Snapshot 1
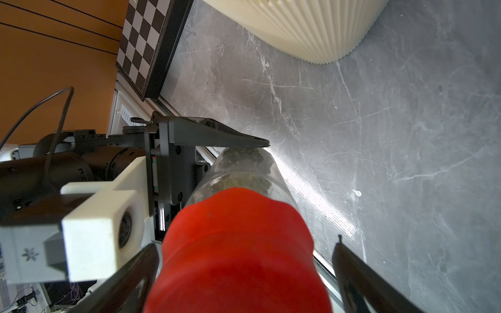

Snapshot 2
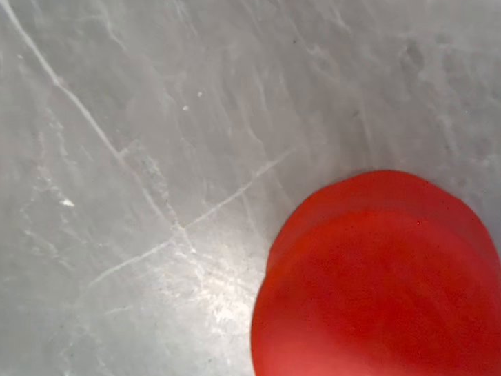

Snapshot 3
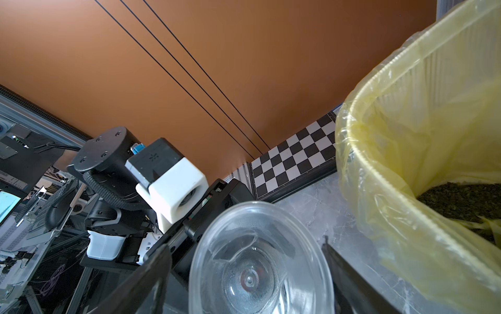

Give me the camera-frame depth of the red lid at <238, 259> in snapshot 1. about 4.9cm
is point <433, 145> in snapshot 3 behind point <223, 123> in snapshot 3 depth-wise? no
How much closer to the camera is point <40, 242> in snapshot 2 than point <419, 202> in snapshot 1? 7.1cm
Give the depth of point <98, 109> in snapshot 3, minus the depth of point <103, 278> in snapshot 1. 40.6cm
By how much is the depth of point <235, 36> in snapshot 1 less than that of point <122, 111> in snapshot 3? 15.8cm
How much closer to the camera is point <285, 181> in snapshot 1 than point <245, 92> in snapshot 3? 19.9cm
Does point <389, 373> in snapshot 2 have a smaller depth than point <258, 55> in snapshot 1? yes
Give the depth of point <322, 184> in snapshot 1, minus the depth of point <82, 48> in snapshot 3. -9.9cm
